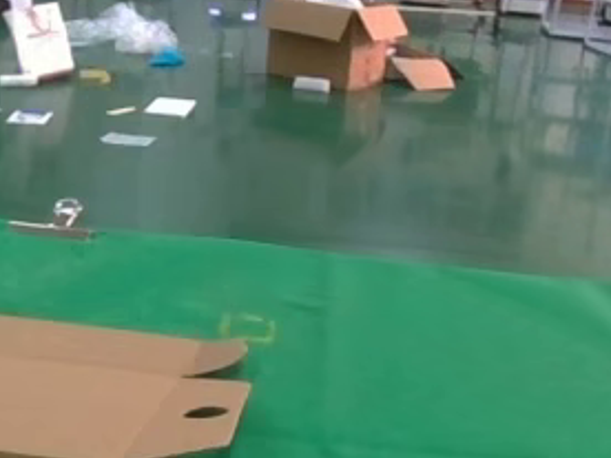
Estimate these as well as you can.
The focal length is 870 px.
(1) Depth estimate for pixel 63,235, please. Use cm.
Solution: Approximately 74.4cm.
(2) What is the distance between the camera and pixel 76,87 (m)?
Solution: It's 4.075m away.
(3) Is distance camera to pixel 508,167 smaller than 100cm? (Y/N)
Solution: N
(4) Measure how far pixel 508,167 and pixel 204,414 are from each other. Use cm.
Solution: Just about 318.3cm.
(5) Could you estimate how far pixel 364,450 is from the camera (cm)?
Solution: The camera is 50.8cm from pixel 364,450.
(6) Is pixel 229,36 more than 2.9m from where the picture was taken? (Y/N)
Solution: Y
